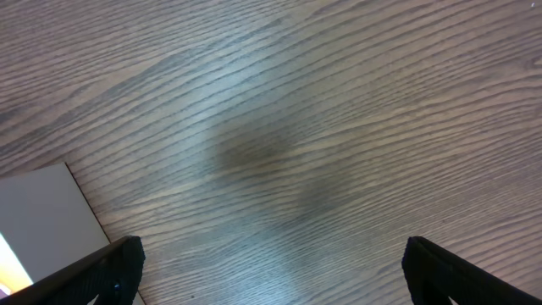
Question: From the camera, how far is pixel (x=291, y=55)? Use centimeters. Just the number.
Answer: 26.4

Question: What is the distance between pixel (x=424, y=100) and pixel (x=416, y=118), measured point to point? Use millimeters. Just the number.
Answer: 20

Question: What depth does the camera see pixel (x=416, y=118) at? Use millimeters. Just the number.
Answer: 283

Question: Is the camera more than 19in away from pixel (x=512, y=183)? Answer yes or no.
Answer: No

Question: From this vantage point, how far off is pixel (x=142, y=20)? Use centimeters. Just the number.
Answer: 24.9

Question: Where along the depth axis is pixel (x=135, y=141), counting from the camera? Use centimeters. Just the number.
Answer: 26.4

